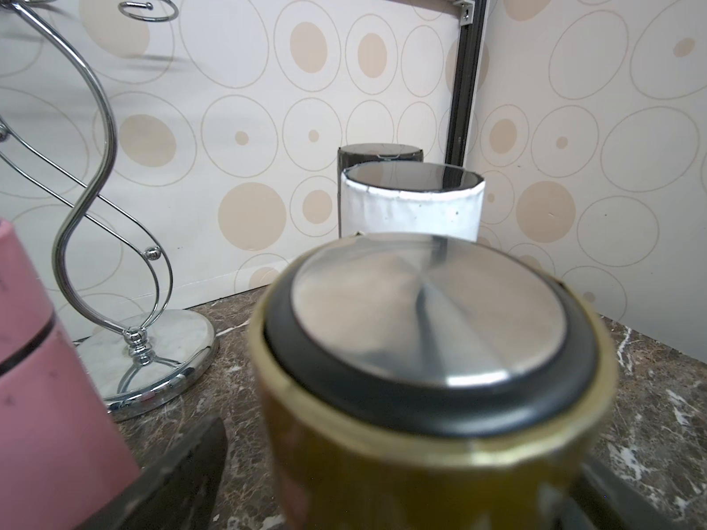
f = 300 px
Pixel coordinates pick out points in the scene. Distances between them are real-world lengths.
point (x=624, y=501)–point (x=482, y=19) distance: 68 centimeters.
distance between point (x=84, y=64) and point (x=580, y=17): 60 centimeters.
point (x=430, y=99) camera distance: 57 centimeters.
real distance point (x=430, y=99) to point (x=209, y=189): 43 centimeters.
camera proximity point (x=336, y=60) vs point (x=624, y=501): Point (x=624, y=501).
less depth (point (x=84, y=64) vs point (x=209, y=189)): Point (x=84, y=64).
lens-to-point (x=482, y=19) distance: 52 centimeters.
point (x=580, y=17) camera distance: 41 centimeters.
